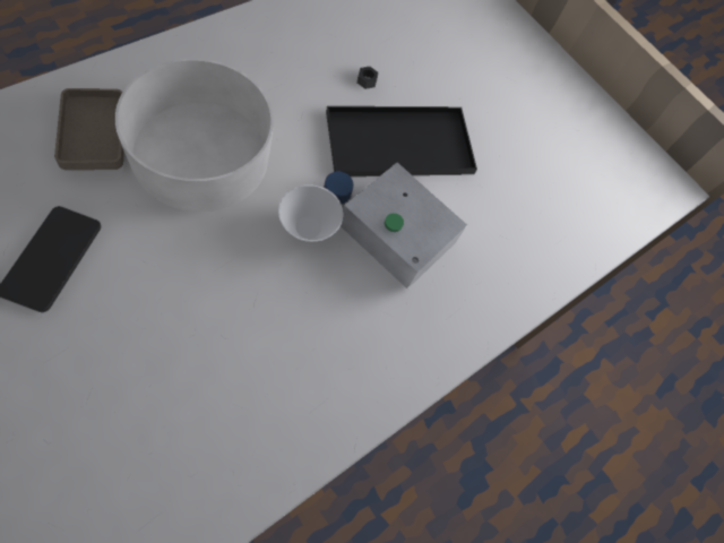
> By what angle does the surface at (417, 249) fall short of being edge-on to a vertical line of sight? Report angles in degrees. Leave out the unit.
90
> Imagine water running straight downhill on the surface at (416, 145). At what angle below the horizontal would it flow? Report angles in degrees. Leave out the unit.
0
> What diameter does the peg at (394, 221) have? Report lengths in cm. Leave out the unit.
2.7
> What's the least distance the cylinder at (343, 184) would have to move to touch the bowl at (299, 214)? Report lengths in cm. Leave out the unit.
1.8
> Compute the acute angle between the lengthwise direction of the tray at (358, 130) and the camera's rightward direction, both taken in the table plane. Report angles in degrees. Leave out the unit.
8
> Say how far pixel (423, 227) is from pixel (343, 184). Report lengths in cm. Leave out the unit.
13.8
